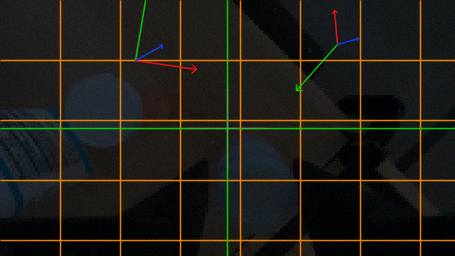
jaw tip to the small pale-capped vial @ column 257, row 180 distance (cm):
1.9
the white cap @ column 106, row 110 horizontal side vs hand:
left
